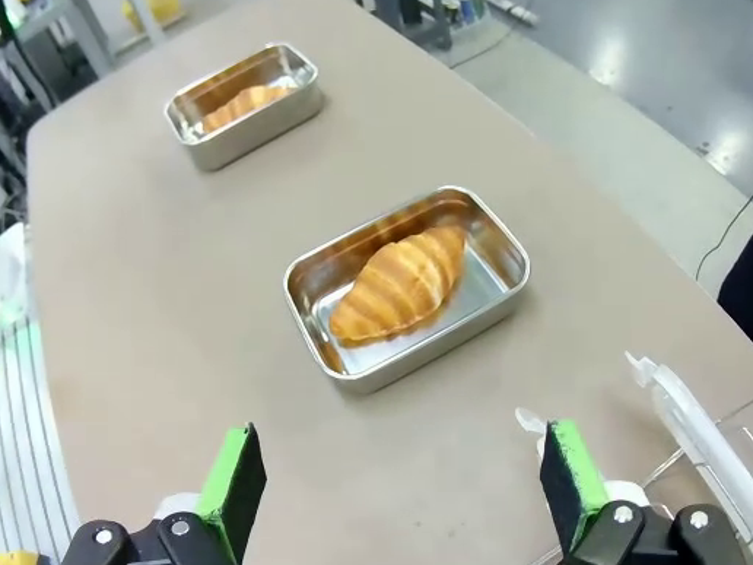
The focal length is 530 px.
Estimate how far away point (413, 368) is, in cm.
42.0
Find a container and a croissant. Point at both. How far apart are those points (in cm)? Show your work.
Container: at (321, 276), depth ≈ 46.5 cm
Croissant: at (404, 281), depth ≈ 43.6 cm
Difference in the image plane ≈ 7.1 cm
Depth difference = 46.5 - 43.6 = 2.9 cm
Distance = √(difference in the image plane² + depth difference²) = √(7.1² + 2.9²) = 7.7 cm
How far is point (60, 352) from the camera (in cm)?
51.6
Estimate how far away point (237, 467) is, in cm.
12.5
